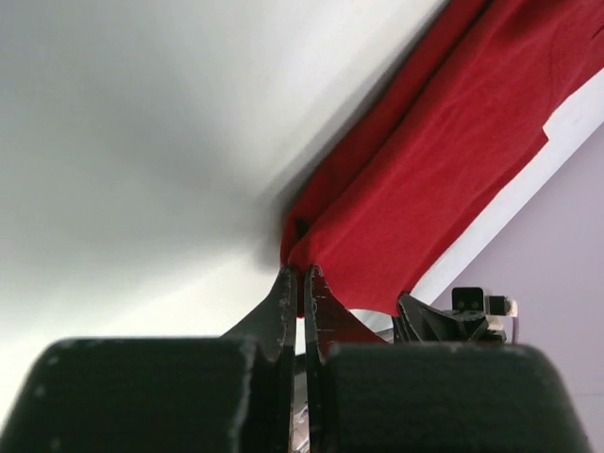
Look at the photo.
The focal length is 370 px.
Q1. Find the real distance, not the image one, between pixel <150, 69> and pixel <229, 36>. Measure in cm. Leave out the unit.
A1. 2

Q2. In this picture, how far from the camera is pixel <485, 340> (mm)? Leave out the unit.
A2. 357

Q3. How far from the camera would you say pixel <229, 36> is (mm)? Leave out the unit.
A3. 93

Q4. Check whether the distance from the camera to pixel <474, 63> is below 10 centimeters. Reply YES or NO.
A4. NO

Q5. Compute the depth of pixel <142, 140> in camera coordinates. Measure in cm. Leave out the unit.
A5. 10

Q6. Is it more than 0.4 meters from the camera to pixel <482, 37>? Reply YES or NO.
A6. NO

